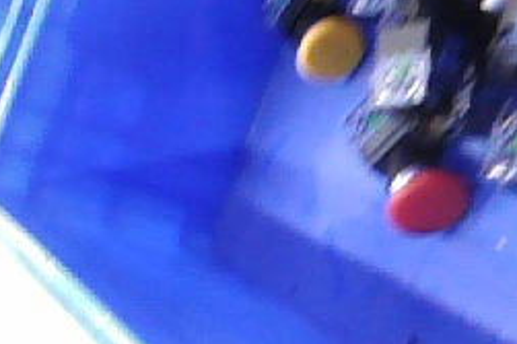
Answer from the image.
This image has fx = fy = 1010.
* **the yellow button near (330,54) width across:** 37 millimeters.
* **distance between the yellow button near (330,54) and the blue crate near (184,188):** 130 millimeters.
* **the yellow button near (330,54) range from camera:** 564 millimeters.
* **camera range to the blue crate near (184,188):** 634 millimeters.
